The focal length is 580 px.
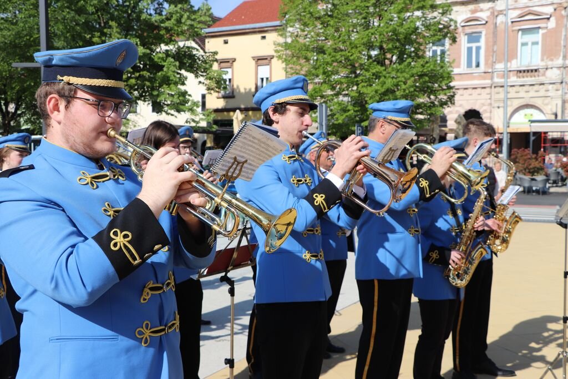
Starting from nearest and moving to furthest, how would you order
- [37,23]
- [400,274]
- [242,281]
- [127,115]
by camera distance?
[127,115]
[400,274]
[242,281]
[37,23]

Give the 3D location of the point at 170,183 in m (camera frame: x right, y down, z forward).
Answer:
(-0.38, -0.02, 1.95)

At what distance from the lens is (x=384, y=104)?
15.4ft

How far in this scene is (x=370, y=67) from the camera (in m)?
25.8

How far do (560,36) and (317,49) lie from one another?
1392 centimetres

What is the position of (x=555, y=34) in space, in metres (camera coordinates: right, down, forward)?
(14.54, -8.29, 31.16)

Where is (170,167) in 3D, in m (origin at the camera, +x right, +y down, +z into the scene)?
(-0.38, -0.07, 1.95)

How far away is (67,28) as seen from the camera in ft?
67.8

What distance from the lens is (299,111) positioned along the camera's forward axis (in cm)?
373

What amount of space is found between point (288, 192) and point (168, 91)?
71.4ft

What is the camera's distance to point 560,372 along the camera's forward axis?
530 cm

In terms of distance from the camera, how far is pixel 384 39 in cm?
2553

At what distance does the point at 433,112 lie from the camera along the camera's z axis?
25766 mm

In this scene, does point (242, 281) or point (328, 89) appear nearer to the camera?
point (242, 281)

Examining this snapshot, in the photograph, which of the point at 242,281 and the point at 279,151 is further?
the point at 242,281

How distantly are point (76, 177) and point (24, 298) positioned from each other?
0.47m

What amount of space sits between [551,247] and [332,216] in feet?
30.9

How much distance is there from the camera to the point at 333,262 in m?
6.03

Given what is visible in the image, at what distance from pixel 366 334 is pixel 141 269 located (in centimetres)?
242

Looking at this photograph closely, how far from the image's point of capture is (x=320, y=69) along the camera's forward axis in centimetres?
2670

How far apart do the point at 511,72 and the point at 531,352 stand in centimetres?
2962

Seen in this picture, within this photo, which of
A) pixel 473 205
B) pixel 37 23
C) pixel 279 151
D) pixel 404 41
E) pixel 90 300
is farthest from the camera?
pixel 404 41
